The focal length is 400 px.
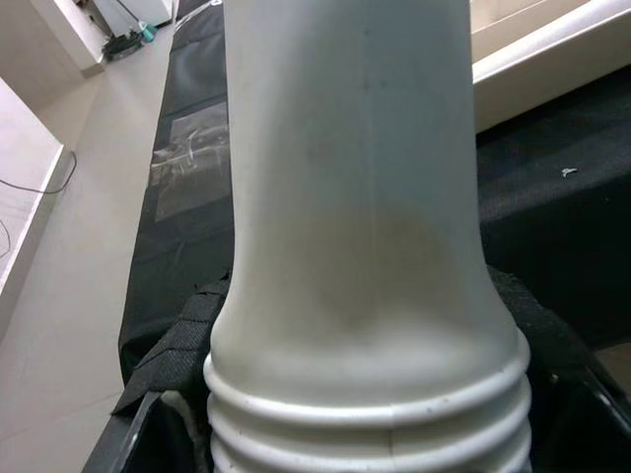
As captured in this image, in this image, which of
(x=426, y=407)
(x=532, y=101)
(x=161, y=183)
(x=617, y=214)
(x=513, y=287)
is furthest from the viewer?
(x=161, y=183)

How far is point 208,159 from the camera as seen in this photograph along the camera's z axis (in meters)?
0.32

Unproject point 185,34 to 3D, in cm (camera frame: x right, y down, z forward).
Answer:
(-18.8, -28.5, 56.6)

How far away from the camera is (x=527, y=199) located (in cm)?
20.1

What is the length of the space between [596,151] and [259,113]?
0.21 metres

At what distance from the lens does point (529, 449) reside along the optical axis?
2.37 inches

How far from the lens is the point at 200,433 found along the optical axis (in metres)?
0.07

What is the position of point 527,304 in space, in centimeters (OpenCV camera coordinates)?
(3.7, 1.2, 7.0)

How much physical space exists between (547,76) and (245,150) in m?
0.23

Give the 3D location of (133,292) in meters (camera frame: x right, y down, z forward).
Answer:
(-0.111, 0.035, 0.239)

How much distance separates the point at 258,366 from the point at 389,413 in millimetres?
19

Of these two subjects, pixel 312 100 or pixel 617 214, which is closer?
pixel 312 100

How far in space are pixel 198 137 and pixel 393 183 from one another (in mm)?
323

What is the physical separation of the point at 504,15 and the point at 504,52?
0.316 ft

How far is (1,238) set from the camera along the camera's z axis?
4.589 feet

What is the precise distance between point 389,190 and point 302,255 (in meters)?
0.02

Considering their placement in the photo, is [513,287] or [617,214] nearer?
[513,287]

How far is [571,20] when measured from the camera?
0.23 m

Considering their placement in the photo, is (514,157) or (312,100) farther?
(514,157)

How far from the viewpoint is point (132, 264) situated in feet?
0.85

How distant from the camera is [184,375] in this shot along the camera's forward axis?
62mm

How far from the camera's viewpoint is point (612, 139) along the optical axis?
20.8 centimetres

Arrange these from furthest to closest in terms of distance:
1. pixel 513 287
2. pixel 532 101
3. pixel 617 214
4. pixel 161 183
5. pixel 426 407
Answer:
1. pixel 161 183
2. pixel 532 101
3. pixel 617 214
4. pixel 513 287
5. pixel 426 407
